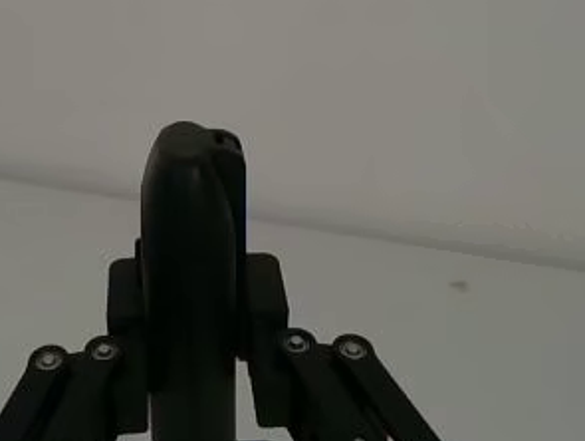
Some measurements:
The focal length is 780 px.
Range to the spot at pixel (86, 414) (inches)?
Answer: Looks like 5.3 in.
Range to the spot at pixel (324, 146) (inches)?
Answer: Looks like 18.7 in.
Range to the spot at pixel (488, 318) (inches)?
Answer: Looks like 15.9 in.
Range to the spot at pixel (270, 227) (inches)?
Answer: Looks like 17.6 in.
Range to the spot at pixel (484, 318) (inches)?
Answer: Looks like 15.8 in.
